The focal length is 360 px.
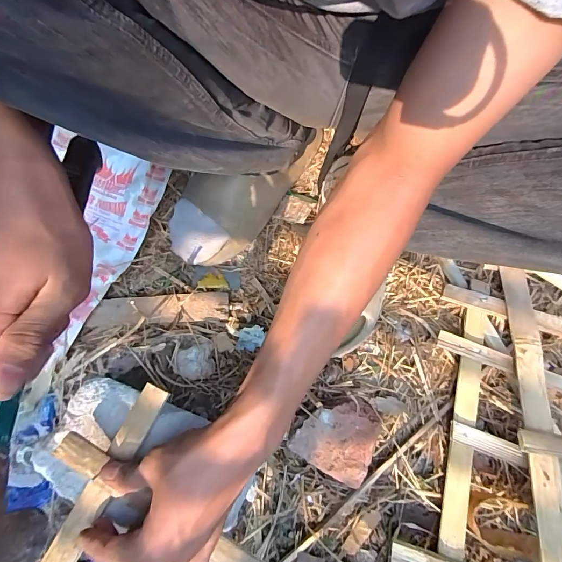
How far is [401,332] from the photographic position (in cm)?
43.1

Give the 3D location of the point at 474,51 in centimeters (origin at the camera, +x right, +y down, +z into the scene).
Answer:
(10.0, -11.8, 17.6)

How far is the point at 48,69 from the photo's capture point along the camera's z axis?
198mm

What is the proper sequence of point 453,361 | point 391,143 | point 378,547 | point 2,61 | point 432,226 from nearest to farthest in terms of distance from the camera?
point 2,61, point 391,143, point 432,226, point 378,547, point 453,361

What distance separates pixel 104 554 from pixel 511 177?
1.321 ft

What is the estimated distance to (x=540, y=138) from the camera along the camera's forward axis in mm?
249

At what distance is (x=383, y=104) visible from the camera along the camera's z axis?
0.341 m

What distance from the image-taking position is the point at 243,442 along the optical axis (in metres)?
0.260

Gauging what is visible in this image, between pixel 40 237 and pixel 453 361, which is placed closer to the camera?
pixel 40 237

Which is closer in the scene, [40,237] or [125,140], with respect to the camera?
[40,237]

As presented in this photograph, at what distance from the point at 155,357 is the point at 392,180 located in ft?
1.075

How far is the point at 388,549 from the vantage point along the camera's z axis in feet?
1.174

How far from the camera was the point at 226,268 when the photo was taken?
1.556 feet

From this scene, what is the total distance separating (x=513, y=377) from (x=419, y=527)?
0.189 metres

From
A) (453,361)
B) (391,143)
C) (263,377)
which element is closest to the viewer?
(391,143)

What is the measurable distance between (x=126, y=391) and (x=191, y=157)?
0.242 meters

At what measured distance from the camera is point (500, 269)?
0.418 metres

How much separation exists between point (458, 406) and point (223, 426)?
0.846 feet

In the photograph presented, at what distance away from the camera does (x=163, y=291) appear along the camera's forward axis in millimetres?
461

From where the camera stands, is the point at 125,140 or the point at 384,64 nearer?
the point at 125,140

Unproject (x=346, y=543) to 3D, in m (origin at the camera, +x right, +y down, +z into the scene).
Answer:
(0.066, 0.259, 0.363)

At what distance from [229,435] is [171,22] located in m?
0.279

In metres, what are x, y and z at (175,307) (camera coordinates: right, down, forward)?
(-0.128, 0.031, 0.441)
